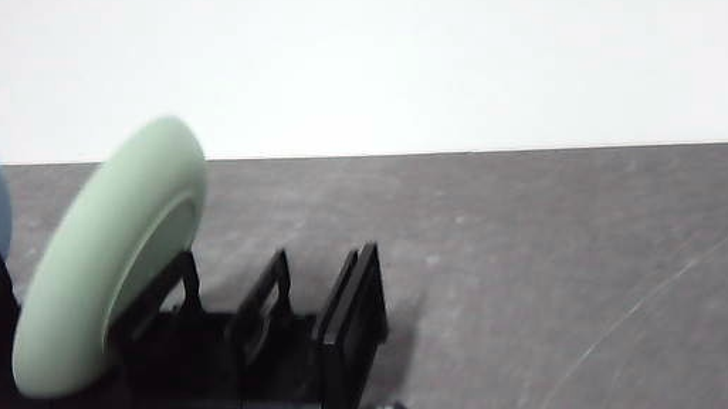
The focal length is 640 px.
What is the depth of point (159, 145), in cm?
35.7
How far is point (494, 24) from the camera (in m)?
0.726
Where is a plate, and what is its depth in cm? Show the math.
Position in the image: (135, 212)
Edge pixels: (20, 391), (191, 133)
Size in pixels = √((191 − 20)² + (391 − 133)²) = 310 px
Physical size ≈ 17.7 cm
Distance from the camera = focal length × physical size ÷ size in pixels = 640 × 17.7 ÷ 310 = 36.5 cm
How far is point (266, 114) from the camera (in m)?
0.832
